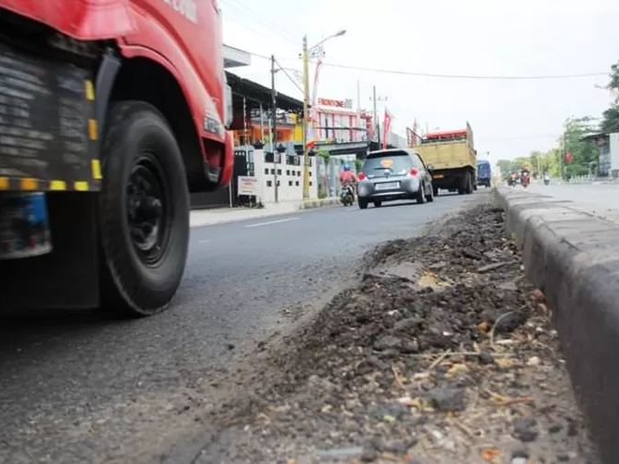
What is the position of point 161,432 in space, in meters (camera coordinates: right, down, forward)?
(-0.49, 0.67, 2.12)

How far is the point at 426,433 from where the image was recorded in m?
1.86

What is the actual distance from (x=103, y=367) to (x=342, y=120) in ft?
198

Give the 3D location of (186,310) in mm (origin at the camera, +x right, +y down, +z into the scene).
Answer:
(-760, 486, 3970)

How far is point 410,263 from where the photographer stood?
4.82 meters

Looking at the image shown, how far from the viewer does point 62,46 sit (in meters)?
2.76

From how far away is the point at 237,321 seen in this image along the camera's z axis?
12.1ft

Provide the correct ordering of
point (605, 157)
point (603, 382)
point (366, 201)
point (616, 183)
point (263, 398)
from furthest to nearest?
point (605, 157)
point (616, 183)
point (366, 201)
point (263, 398)
point (603, 382)

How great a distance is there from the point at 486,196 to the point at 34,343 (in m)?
21.0

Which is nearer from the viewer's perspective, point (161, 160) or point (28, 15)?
point (28, 15)

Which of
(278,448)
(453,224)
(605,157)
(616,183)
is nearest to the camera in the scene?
(278,448)

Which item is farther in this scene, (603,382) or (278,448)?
(278,448)

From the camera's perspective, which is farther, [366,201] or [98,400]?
[366,201]

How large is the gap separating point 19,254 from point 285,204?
77.4ft

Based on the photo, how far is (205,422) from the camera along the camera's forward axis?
2160 millimetres

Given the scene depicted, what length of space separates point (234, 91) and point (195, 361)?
24.1 metres

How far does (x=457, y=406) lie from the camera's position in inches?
78.4

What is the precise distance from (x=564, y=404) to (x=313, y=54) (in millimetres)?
31951

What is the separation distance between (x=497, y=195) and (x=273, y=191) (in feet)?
52.5

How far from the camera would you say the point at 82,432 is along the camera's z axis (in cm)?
215

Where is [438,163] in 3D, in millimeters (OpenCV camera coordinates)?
(5425, -2868, 26786)

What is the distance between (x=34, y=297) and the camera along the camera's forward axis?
324cm

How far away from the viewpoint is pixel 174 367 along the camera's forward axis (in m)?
2.82
